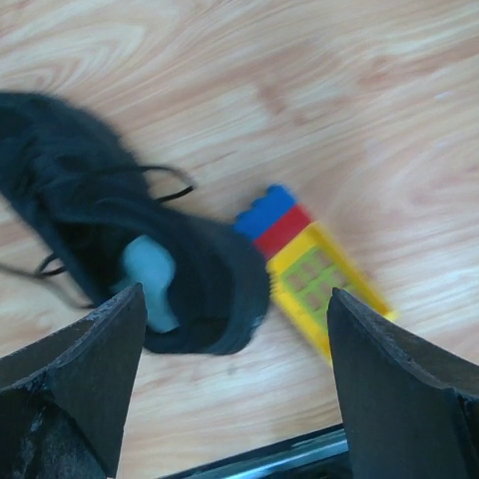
If this photo were rotated 180 degrees, which would then sit nearer the top edge, the black shoe at (x=57, y=164) or the insole at (x=149, y=266)?
A: the insole
B: the black shoe
A
If this picture were rotated 180 degrees, would the insole at (x=149, y=266) end up to the right or left of the black shoe at (x=57, y=164)?
A: left
B: right
A
Suppose the picture is shown in a mirror. Does the black shoe at (x=57, y=164) then appear on the left?
A: no
B: yes
A
From the camera's view, which side of the insole at (x=149, y=266), right or left, is nearer to the gripper?
A: right
B: left
A
